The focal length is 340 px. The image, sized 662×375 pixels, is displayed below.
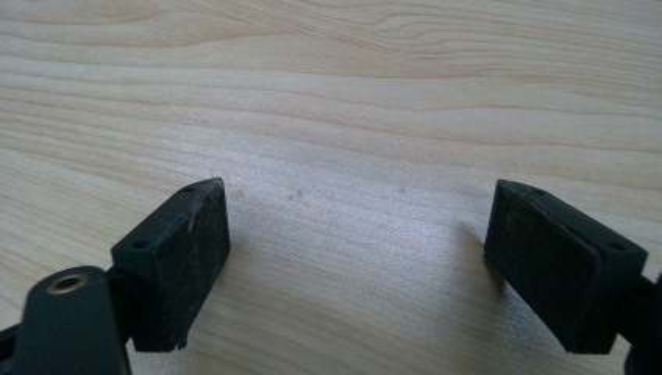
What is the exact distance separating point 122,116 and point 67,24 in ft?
0.21

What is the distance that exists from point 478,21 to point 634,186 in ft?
0.30

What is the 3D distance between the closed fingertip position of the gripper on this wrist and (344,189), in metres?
0.007

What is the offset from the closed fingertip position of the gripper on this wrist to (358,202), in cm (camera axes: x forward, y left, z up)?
(0.1, 0.0, 0.1)

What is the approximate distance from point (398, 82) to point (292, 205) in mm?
67

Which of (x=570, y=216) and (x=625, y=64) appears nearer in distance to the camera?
(x=570, y=216)

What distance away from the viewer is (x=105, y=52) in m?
0.14

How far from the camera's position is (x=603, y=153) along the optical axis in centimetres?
12.4

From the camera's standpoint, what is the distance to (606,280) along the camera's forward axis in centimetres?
6.2

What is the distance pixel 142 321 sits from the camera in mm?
61

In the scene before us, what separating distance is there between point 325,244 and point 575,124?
10.7 cm

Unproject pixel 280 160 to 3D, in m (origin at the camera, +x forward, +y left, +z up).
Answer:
(0.120, 0.018, 0.009)

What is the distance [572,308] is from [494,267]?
3.7cm

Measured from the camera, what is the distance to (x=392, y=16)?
15.4cm

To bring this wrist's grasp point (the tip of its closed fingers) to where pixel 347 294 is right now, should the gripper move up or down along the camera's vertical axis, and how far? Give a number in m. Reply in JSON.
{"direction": "down", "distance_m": 0.025}

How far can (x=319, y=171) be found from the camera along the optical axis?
11.8 centimetres

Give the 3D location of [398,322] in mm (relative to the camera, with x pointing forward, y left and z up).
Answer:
(97, -20, -39)

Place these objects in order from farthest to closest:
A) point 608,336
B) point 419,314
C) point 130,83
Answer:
1. point 130,83
2. point 419,314
3. point 608,336

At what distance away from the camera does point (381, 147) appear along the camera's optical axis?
0.12 m

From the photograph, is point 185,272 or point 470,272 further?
point 470,272

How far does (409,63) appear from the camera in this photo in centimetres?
14.1

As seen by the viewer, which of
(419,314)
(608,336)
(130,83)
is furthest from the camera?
(130,83)

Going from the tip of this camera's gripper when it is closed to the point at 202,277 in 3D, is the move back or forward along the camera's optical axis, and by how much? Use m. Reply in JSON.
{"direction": "back", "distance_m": 0.038}

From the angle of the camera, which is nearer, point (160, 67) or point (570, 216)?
point (570, 216)

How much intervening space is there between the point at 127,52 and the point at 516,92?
0.16 m

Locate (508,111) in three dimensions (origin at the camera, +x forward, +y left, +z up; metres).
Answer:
(0.131, -0.069, 0.029)

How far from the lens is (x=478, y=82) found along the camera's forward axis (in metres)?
0.14
